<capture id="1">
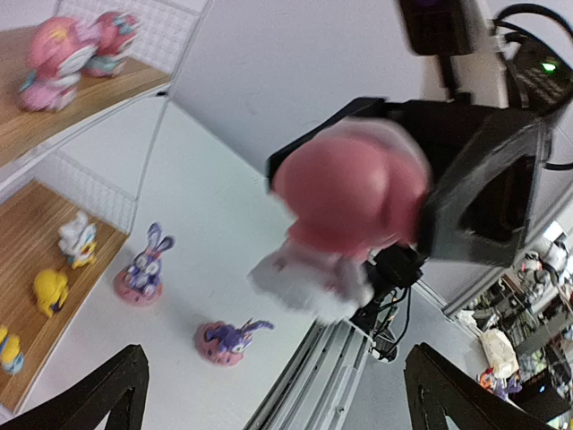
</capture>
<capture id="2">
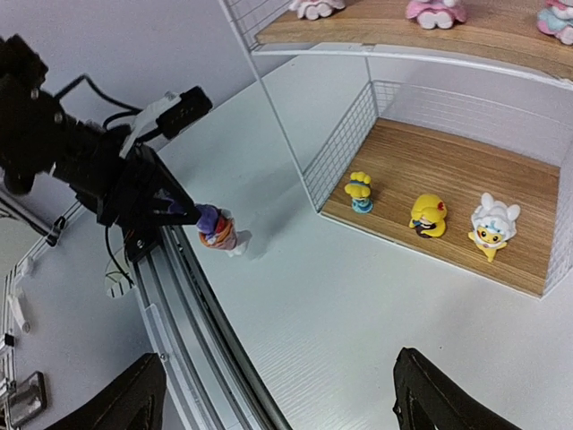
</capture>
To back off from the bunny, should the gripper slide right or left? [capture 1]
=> right
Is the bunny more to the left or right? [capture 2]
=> right
